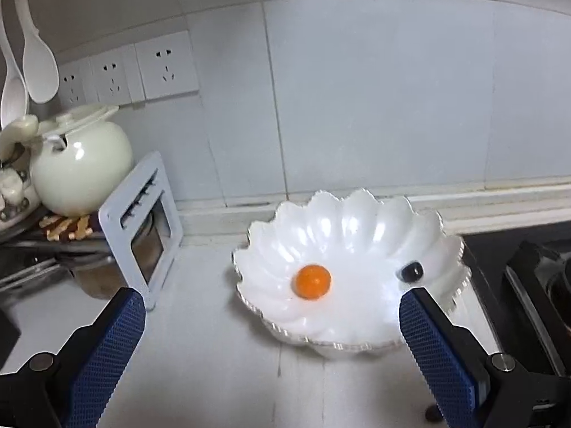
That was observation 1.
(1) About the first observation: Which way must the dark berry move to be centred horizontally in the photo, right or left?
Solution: left
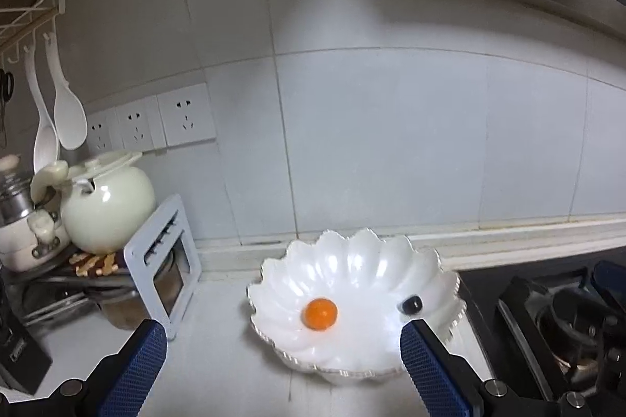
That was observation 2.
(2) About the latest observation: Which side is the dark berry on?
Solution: right
